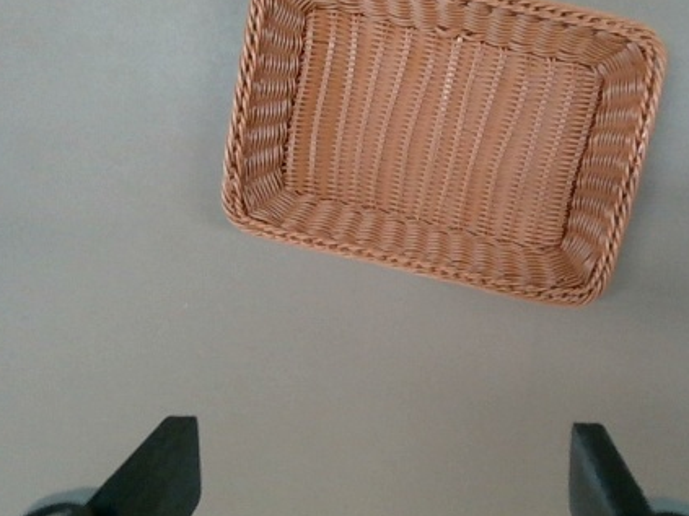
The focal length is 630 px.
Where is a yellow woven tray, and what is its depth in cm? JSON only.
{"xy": [437, 126], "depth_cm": 58.5}
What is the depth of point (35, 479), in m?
0.667
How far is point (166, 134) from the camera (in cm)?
60.1
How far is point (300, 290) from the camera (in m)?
0.622
